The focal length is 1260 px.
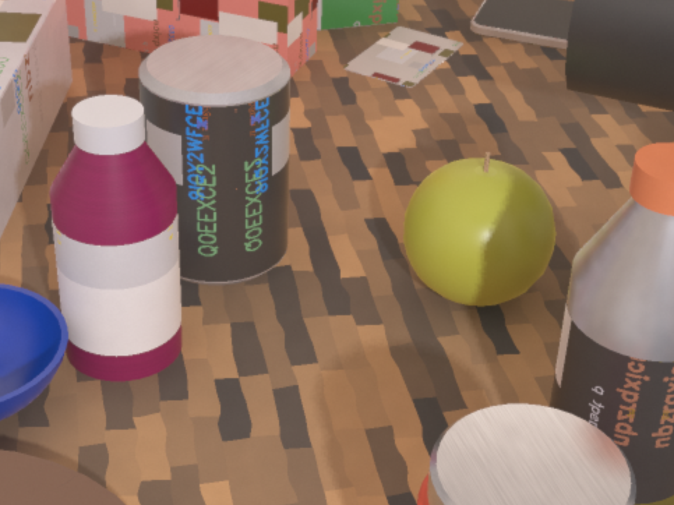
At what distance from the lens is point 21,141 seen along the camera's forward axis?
71.3 centimetres

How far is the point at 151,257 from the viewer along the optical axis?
0.555 meters

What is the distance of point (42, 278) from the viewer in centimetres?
65.1

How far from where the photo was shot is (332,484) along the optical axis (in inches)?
21.04

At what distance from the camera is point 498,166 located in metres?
0.623

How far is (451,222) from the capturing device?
0.603 m

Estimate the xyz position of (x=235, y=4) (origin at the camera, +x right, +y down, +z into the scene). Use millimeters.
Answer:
(-67, -164, 831)

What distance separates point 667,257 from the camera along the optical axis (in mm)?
444

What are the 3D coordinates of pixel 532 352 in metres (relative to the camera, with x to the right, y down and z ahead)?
(0.095, 0.049, 0.613)

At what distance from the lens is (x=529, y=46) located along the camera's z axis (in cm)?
91.1

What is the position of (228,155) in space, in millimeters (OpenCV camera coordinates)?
(-52, -46, 605)

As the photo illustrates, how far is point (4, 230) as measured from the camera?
27.03 inches
